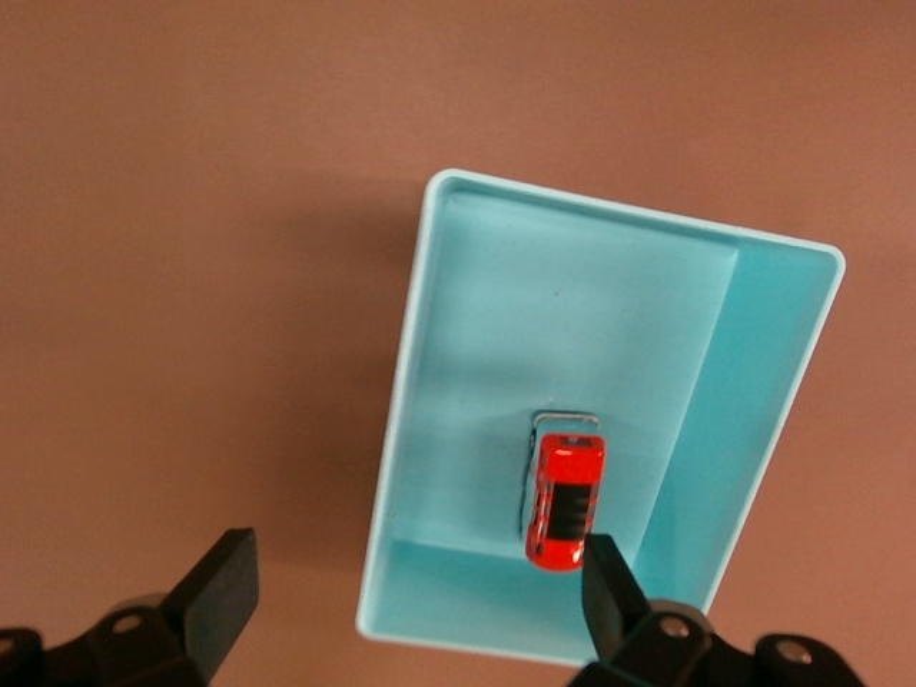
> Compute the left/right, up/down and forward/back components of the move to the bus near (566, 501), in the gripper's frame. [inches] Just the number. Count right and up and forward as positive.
(+3.5, -3.2, +9.1)
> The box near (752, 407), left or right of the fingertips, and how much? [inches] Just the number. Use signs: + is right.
+8.1
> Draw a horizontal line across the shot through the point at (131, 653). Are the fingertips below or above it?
Above
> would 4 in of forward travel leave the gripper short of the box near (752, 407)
Yes
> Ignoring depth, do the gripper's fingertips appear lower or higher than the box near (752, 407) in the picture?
Lower
